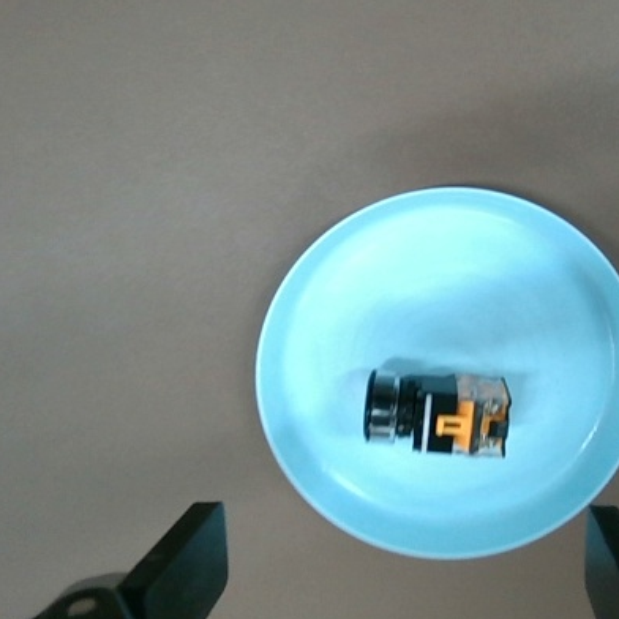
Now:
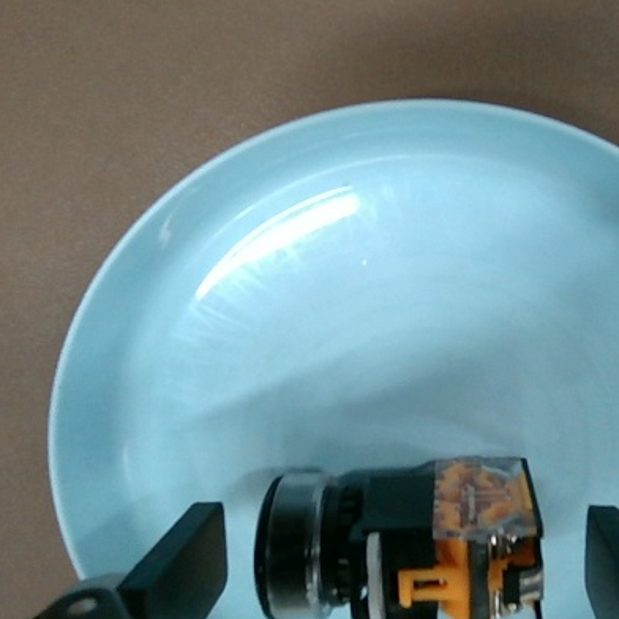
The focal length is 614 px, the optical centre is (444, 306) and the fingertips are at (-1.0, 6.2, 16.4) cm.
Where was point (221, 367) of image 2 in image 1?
[344, 314]
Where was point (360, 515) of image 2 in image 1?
[420, 387]
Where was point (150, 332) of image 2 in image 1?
[309, 295]
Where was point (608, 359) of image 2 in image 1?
[550, 322]
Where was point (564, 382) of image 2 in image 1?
[526, 334]
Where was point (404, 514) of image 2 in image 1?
[443, 388]
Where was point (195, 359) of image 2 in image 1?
[330, 309]
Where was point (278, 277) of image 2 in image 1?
[379, 271]
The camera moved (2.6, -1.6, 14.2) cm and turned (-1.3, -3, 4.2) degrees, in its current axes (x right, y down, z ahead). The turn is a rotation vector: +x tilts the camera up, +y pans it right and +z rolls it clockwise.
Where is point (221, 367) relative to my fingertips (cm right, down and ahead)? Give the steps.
In image 1: (344, 314)
Lens distortion: small
Without the rotation = (344, 314) rotated by (1.3, 3, -4.2) degrees = (377, 306)
Parallax in x = 377 - 221 = 156 px
Pixels from centre = 377 - 444 = -67 px
Depth = (focal length × move right - pixels from centre × move ahead) / parallax = (614 × 2.6 - (-67) × 14.2) / 156 = (1596.4 - (-951.4)) / 156 = 2547.8 / 156 = 16.3 cm
Right of the camera = (x - centre x) × depth / focal length = (221 - 444) × 16.3 / 614 = -5.9 cm
Down from the camera = (y - centre y) × depth / focal length = (367 - 306) × 16.3 / 614 = 1.6 cm
From the fingertips = (right, down, depth) - fingertips = (-5.9, 1.6, 16.3) - (-1.0, 6.2, 16.4) = (-4.9, -4.6, -0.1) cm
Would the fingertips close on that exact spot? no
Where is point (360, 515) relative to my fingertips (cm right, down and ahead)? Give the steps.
In image 1: (420, 387)
Lens distortion: small
Without the rotation = (420, 387) rotated by (1.3, 3, -4.2) degrees = (458, 373)
Parallax in y = 373 - 515 = -142 px
Pixels from centre = 373 - 306 = 67 px
Depth = (focal length × move down - pixels from centre × move ahead) / parallax = (614 × (-1.6) - 67 × 14.2) / (-142) = (-982.4 - 951.4) / (-142) = -1933.8 / (-142) = 13.6 cm
Right of the camera = (x - centre x) × depth / focal length = (360 - 444) × 13.6 / 614 = -1.9 cm
Down from the camera = (y - centre y) × depth / focal length = (515 - 306) × 13.6 / 614 = 4.6 cm
From the fingertips = (right, down, depth) - fingertips = (-1.9, 4.6, 13.6) - (-1.0, 6.2, 16.4) = (-0.9, -1.6, -2.8) cm
Would the fingertips close on that exact spot? no
